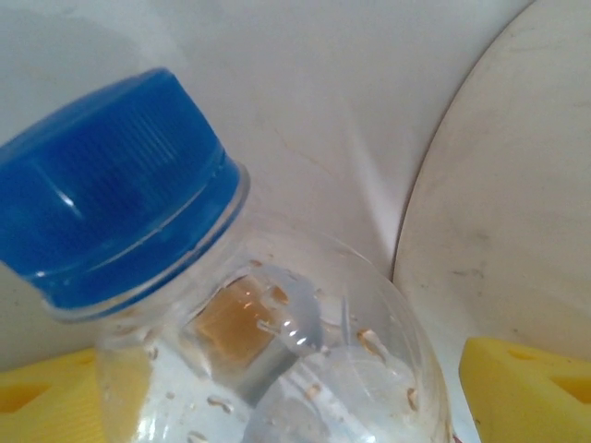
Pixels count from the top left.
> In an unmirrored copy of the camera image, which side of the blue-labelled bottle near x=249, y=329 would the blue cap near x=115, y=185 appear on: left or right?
left
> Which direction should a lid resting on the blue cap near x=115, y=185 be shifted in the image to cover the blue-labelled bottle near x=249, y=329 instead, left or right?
right
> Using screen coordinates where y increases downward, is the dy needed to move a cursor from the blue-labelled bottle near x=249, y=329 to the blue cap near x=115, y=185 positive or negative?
negative
